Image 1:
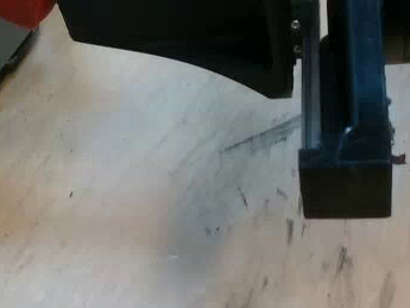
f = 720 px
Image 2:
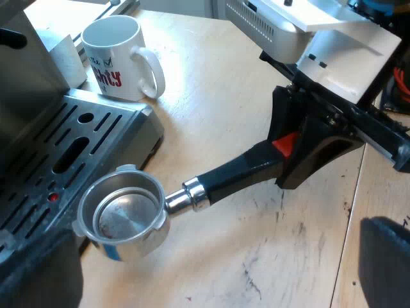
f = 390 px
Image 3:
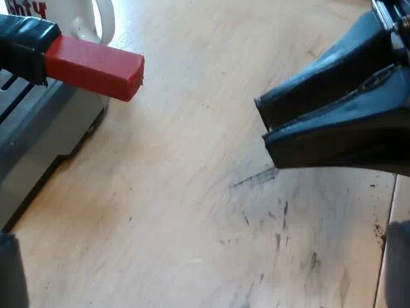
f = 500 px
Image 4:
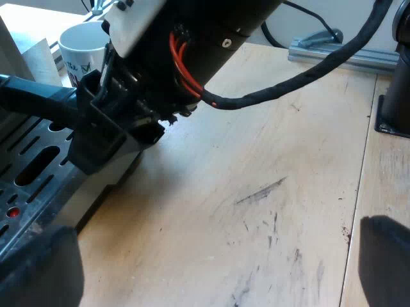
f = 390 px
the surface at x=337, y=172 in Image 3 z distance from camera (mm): 408
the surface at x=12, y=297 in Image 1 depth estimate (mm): 316
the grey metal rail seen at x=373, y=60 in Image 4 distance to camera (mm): 570
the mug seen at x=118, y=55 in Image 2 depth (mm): 510
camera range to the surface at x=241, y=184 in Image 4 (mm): 429
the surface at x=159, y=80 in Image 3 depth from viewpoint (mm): 471
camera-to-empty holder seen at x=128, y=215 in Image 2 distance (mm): 284
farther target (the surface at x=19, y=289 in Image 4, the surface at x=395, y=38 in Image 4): surface at x=395, y=38 in Image 4
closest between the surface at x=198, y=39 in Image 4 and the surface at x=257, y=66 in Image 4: surface at x=198, y=39 in Image 4
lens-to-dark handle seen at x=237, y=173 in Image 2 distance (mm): 302
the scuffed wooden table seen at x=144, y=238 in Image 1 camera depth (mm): 340
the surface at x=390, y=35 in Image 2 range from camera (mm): 247
